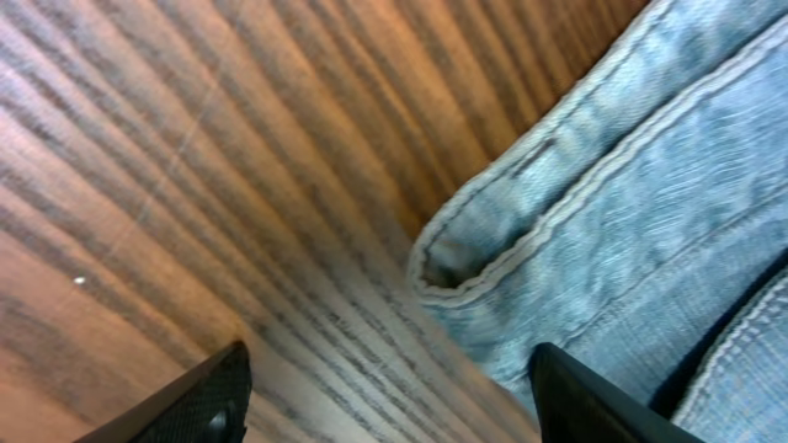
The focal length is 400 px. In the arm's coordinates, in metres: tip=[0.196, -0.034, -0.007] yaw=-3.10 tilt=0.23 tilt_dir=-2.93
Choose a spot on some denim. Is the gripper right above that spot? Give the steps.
Denim: at (595, 250)
Going straight down, the gripper lands at: (383, 340)
Gap right in the image ~ 0.044 m
Gap up in the image ~ 0.029 m
Image right, in the arm's axes = (cos(yaw), sin(yaw)) = (cos(-3.10), sin(-3.10)) = (-0.999, -0.042)
Image up, in the arm's axes = (-sin(yaw), cos(yaw)) = (0.042, -0.999)
Move = gap right * image right + gap up * image up = 0.044 * (-0.999, -0.042) + 0.029 * (0.042, -0.999) = (-0.043, -0.031) m
New position = tip + move = (0.196, -0.034) + (-0.043, -0.031) = (0.153, -0.065) m
Distance to move = sqrt((-0.043)**2 + (-0.031)**2) = 0.053 m
Lined up (within 0.02 m)? 0.053 >= 0.02, so no
